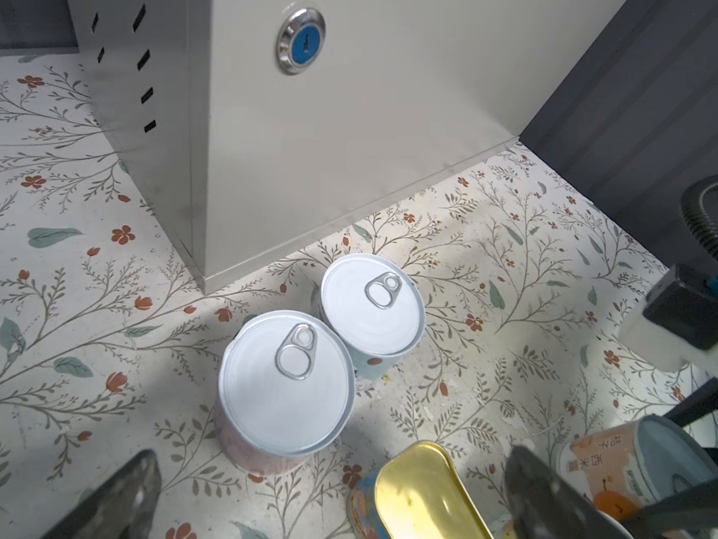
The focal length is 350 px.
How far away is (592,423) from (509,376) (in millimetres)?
84

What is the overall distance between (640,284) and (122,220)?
1.974 feet

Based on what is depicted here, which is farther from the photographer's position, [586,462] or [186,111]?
[586,462]

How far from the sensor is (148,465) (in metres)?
0.085

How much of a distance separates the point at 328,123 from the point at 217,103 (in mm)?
85

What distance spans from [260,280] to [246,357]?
10.8 cm

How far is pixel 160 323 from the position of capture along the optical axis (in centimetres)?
23.4

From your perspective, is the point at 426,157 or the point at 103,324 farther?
the point at 426,157

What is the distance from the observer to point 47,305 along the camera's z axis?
0.695ft

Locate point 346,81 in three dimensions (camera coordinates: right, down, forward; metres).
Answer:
(-0.009, -0.104, 0.206)

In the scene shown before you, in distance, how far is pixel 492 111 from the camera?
41.1 centimetres

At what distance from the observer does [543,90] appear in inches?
19.04

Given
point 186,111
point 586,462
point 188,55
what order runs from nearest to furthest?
point 188,55 < point 186,111 < point 586,462

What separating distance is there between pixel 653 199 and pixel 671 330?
0.496 metres

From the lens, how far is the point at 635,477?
0.224 meters

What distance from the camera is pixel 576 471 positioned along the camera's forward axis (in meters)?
0.258

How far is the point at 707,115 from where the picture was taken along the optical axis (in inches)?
19.92

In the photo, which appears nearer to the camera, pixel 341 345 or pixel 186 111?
pixel 186 111

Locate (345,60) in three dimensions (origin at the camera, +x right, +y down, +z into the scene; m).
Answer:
(-0.009, -0.108, 0.193)

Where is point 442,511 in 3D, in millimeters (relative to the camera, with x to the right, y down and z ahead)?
(44, 122, 192)

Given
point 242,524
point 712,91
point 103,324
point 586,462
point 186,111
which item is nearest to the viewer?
point 186,111

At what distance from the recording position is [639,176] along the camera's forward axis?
0.578 meters

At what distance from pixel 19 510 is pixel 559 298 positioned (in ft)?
1.558
